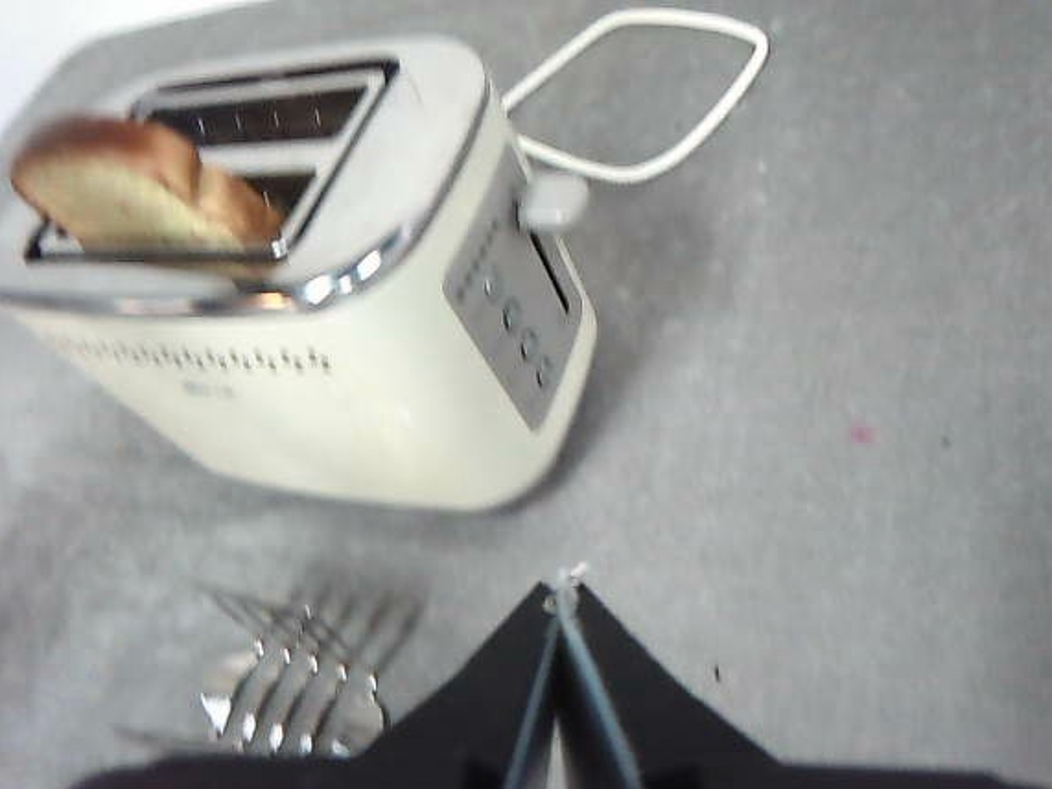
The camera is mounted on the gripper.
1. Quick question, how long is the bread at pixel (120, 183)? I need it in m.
0.092 meters
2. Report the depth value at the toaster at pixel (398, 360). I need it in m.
0.329 meters
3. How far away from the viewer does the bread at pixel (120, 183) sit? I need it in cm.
31.1 centimeters
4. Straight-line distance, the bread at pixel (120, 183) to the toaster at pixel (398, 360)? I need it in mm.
120 millimeters
